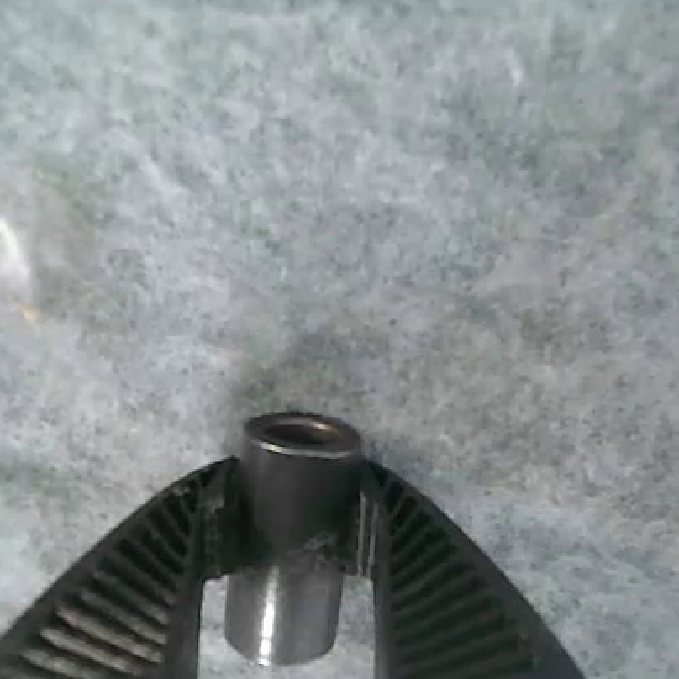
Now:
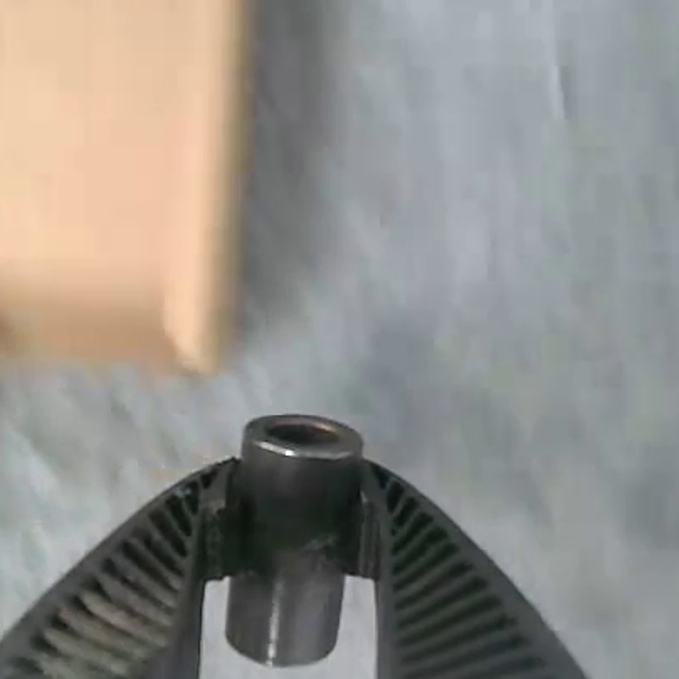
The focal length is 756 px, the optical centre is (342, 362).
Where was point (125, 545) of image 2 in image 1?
on the gripper
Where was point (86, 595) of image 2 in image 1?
on the gripper
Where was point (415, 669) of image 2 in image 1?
on the gripper
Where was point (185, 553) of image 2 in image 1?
on the gripper
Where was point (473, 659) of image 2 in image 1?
on the gripper
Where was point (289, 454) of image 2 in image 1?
moved
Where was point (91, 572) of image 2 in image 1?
on the gripper
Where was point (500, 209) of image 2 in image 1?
out of view
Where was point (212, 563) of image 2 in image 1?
on the gripper
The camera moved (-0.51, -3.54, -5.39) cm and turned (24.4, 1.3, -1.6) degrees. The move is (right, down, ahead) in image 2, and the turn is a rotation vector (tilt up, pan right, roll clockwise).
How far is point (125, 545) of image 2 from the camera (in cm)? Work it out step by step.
In image 1: it moves with the camera, so can't triangulate
Estimated depth ~ 9.9 cm
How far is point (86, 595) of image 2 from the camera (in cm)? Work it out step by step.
In image 1: it moves with the camera, so can't triangulate
Estimated depth ~ 8.9 cm
